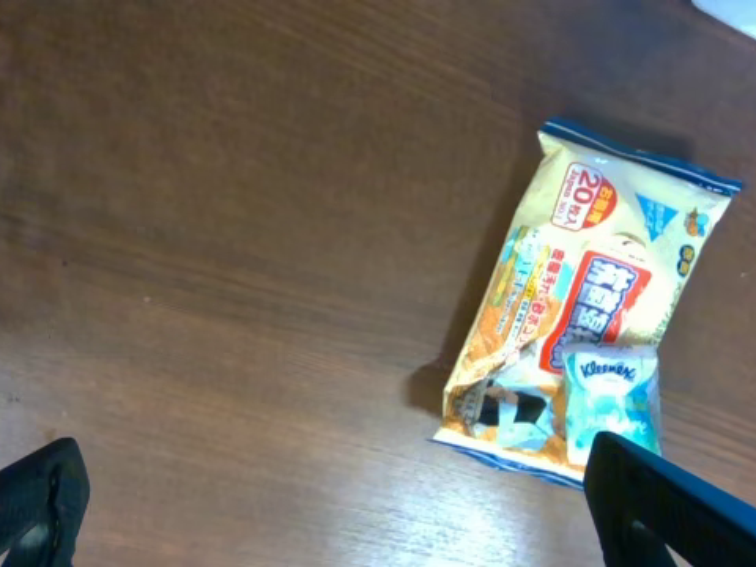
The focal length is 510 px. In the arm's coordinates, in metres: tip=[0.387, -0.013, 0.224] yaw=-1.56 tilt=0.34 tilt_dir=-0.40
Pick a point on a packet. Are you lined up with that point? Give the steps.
Packet: pixel (619, 211)
Where the gripper would land: (288, 282)
Error right in the picture ≈ 0.205 m
Error up in the picture ≈ 0.047 m
Picture right, in the arm's axes = (cos(yaw), sin(yaw)) = (cos(-1.56), sin(-1.56)) = (0.011, -1.000)
Picture up, in the arm's axes = (-sin(yaw), cos(yaw)) = (1.000, 0.011)
Move = error right * picture right + error up * picture up = 0.205 * (0.011, -1.000) + 0.047 * (1.000, 0.011) = (0.049, -0.204) m
Goal = tip + move = (0.387, -0.013) + (0.049, -0.204) = (0.436, -0.217) m
Length of the move = sqrt(0.049^2 + (-0.204)^2) = 0.210 m
Lined up (within 0.02 m)? 0.210 >= 0.02, so no
